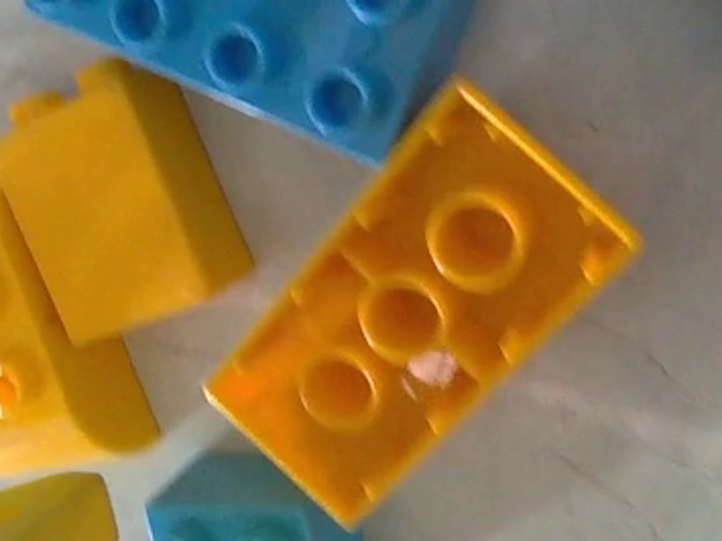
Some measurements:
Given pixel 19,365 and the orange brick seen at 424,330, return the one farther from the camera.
pixel 19,365
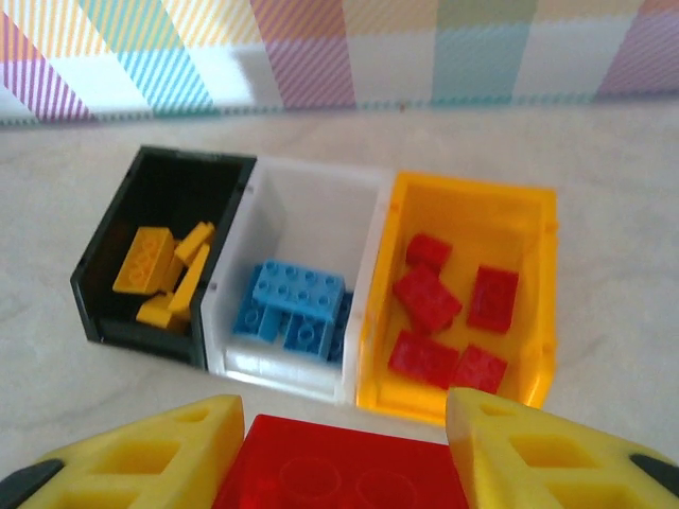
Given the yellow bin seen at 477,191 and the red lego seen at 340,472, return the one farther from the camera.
the yellow bin
